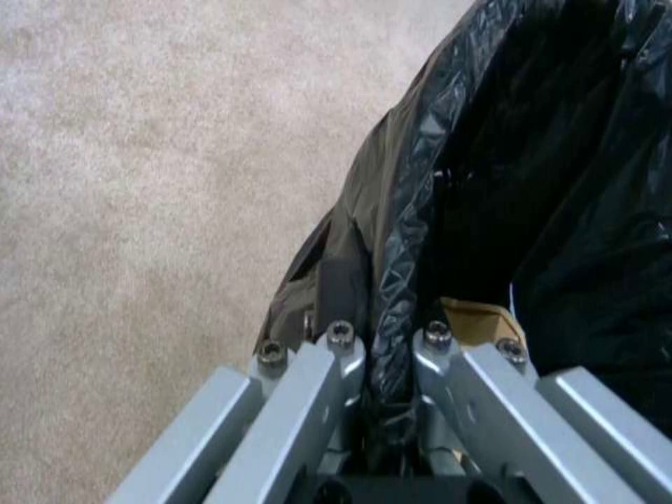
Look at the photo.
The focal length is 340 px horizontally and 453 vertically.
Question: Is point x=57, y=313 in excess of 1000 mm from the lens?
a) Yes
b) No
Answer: b) No

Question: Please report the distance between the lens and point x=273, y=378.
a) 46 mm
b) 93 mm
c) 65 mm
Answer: b) 93 mm

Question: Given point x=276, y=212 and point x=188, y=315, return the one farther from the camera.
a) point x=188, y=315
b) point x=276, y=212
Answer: b) point x=276, y=212

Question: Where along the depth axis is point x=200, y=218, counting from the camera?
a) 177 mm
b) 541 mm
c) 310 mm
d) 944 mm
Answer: b) 541 mm

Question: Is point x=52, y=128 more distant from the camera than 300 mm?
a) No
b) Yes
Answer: b) Yes

